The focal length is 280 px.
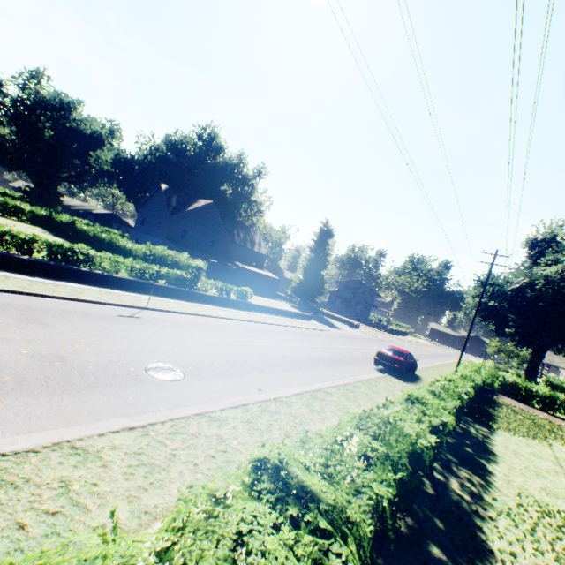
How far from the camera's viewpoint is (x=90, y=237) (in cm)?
3150

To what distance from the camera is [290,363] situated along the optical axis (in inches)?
520

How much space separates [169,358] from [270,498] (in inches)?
295

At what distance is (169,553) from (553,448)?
1945 centimetres

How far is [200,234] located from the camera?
4206cm

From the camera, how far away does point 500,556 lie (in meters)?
5.23

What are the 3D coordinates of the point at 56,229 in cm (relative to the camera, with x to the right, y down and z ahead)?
(-2986, -693, 3725)

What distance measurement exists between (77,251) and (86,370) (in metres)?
10.8

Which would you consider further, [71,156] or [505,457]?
[71,156]

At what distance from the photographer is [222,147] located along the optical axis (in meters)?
55.6

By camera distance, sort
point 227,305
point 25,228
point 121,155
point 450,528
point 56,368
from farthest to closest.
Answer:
point 121,155, point 25,228, point 227,305, point 56,368, point 450,528

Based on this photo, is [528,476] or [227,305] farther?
[227,305]

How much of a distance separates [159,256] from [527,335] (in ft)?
150

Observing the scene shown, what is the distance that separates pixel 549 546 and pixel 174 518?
8.41 metres

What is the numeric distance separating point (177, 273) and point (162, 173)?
38.9m

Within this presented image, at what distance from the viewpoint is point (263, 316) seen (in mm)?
24016

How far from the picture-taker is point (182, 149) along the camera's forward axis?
57.2 meters

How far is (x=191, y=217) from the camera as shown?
40.2 metres

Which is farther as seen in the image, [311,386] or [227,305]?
[227,305]

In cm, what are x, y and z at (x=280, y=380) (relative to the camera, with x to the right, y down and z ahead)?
(-8, 365, 1048)

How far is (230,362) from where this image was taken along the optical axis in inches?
419

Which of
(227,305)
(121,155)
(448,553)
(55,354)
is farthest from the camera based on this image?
(121,155)

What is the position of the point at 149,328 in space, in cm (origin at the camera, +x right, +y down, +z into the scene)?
(-534, 186, 1135)
